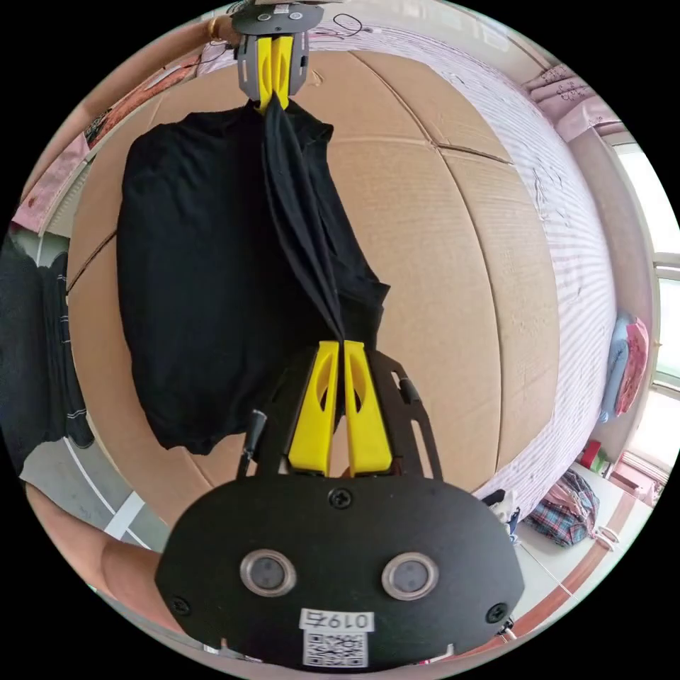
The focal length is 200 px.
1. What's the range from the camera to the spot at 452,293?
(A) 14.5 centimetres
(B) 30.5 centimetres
(B)
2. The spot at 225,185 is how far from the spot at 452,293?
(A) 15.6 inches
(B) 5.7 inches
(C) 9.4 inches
(A)
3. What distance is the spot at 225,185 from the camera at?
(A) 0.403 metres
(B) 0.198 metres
(B)
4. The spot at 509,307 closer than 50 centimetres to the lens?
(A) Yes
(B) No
(A)
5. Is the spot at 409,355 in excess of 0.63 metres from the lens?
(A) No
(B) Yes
(A)
